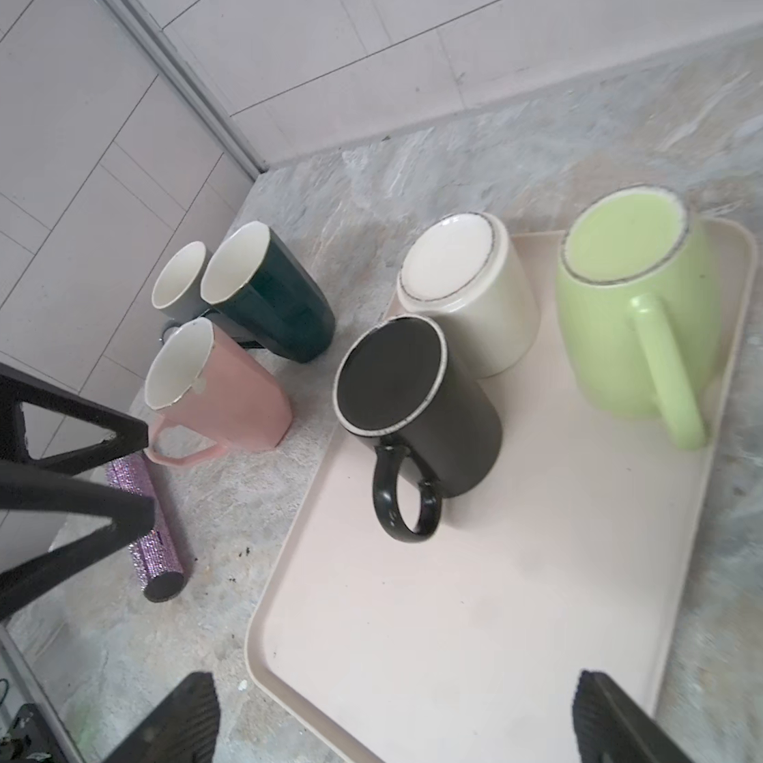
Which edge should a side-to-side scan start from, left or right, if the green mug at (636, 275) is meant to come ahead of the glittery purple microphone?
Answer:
right
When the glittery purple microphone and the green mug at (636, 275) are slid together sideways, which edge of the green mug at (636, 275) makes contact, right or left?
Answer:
left
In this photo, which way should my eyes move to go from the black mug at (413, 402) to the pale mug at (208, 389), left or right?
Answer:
left
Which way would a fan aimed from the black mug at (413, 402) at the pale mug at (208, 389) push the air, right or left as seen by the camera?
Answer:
left
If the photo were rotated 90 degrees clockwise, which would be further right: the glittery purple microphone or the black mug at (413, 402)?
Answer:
the black mug
